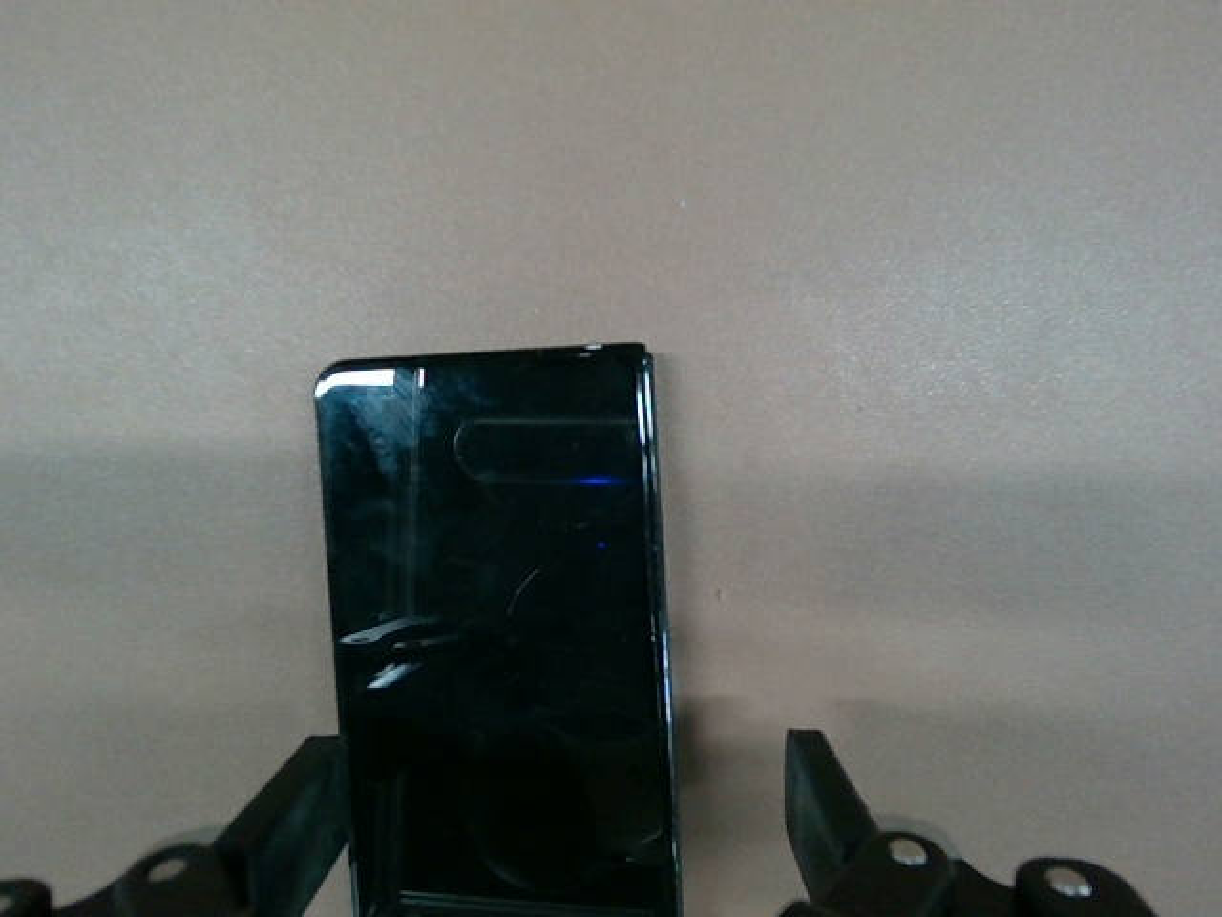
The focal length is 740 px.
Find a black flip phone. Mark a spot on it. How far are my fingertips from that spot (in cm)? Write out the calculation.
Where the fingertips would meet: at (570, 746), depth: about 16.4 cm
Black flip phone: at (489, 478), depth: about 15.2 cm
Ahead = object depth - fingertip depth = 15.2 - 16.4 = -1.2 cm
Right of the fingertips: about -1.6 cm
Down from the fingertips: about -6.0 cm
Total distance = sqrt(ahead^2 + right^2 + down^2) = sqrt((-1.2)^2 + (-1.6)^2 + (-6.0)^2) = 6.3 cm
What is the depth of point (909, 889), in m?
0.096
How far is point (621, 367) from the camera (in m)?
0.149
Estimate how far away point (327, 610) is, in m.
0.167
